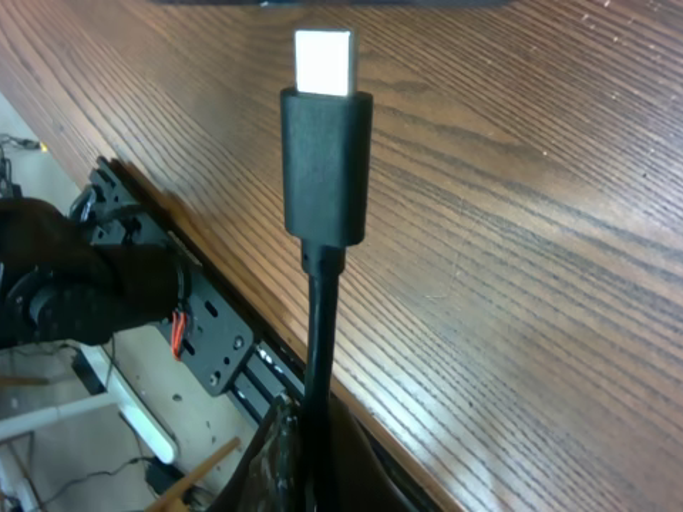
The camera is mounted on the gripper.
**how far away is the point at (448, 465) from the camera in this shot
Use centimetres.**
Around 28.9 cm

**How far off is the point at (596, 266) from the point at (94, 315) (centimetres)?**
Around 29.1 cm

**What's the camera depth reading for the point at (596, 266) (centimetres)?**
Around 24.8 cm

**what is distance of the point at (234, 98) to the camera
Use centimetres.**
Around 37.0 cm

